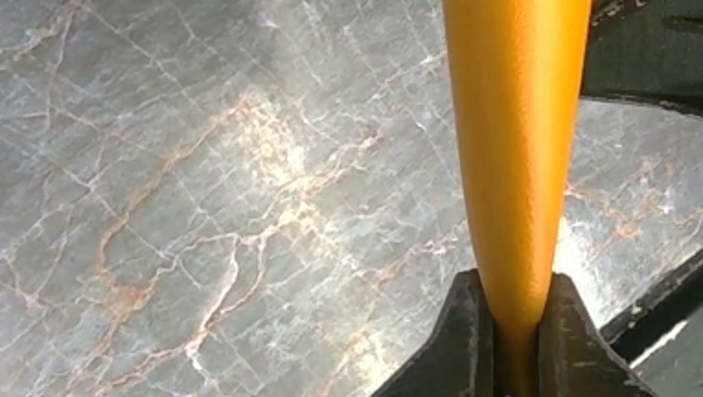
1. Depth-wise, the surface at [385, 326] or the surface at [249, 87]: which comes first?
the surface at [249, 87]
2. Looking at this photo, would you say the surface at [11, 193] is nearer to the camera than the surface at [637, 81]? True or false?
false
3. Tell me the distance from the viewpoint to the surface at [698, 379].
about 0.406 m
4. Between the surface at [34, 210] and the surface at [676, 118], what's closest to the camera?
the surface at [34, 210]
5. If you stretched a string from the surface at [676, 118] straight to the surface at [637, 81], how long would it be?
about 0.184 m
